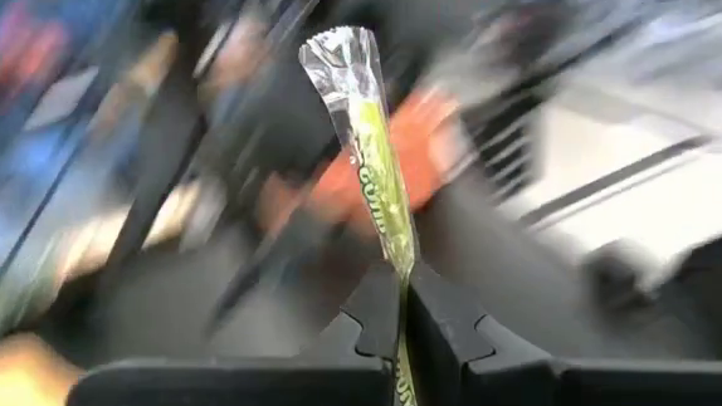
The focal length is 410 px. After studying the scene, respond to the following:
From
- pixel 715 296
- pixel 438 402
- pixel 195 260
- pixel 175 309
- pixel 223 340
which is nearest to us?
pixel 438 402

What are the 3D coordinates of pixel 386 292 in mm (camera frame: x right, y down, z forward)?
(5, 18, 84)

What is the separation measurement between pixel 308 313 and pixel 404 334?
1.369 feet

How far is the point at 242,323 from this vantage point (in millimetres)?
502

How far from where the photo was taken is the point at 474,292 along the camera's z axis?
0.45 metres

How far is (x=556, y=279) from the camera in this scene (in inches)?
17.25

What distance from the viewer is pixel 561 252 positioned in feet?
1.54

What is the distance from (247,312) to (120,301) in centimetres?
22.9

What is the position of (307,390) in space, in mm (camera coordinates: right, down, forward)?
(-5, 16, 35)

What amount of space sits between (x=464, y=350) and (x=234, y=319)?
0.50m

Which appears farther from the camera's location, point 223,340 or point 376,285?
point 223,340

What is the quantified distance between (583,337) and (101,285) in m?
0.68

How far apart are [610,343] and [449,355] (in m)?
0.39

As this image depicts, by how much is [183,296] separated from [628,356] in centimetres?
53.6

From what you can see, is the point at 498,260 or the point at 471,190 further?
the point at 471,190

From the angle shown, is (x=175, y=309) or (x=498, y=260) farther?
(x=175, y=309)

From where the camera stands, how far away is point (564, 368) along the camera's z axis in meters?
0.04

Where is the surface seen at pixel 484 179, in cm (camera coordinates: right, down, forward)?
(18.8, -3.6, 61.8)

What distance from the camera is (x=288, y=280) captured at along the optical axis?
1.784ft

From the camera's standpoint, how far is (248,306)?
20.67 inches

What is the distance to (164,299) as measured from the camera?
57.7cm

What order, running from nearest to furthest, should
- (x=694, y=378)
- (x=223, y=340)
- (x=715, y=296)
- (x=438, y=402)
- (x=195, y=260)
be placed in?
(x=694, y=378)
(x=438, y=402)
(x=715, y=296)
(x=223, y=340)
(x=195, y=260)

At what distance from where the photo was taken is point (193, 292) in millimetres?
574
